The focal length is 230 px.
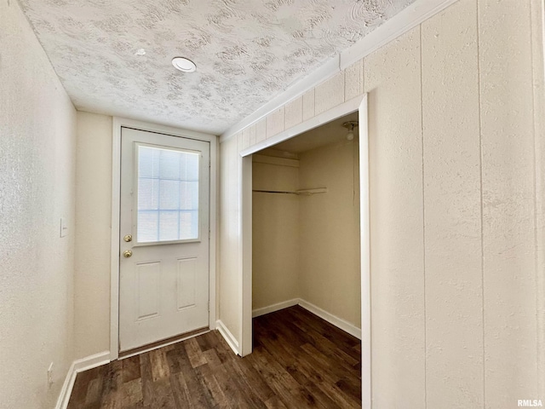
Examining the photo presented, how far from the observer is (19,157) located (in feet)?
3.16

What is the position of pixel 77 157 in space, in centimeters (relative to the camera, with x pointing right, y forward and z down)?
(-169, 197, -41)

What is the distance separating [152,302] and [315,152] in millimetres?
2598

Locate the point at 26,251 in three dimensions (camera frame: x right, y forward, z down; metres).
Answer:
(-1.13, 1.04, 0.22)

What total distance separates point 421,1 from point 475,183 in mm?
741

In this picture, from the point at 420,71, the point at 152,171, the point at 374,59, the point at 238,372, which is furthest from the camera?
the point at 152,171

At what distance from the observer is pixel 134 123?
7.22 ft

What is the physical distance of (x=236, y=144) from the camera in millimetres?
2338

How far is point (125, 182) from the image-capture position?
7.12 feet

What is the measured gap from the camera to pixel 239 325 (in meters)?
2.19

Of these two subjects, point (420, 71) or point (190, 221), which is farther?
point (190, 221)

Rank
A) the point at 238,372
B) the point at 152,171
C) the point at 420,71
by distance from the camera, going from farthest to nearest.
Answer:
the point at 152,171, the point at 238,372, the point at 420,71

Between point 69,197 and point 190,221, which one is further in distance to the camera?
point 190,221

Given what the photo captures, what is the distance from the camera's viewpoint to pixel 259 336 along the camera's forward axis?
2.49m

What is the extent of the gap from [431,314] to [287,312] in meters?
2.49

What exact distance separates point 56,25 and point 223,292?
2.40 m

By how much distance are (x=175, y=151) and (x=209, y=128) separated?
441mm

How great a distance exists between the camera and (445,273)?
2.71ft

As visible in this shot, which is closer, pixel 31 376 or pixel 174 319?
pixel 31 376

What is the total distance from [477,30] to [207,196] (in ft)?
7.82

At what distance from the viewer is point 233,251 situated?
2.34 m

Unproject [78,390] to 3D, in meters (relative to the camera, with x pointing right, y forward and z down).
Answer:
(-1.48, 1.73, 1.43)

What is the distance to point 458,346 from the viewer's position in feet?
2.59
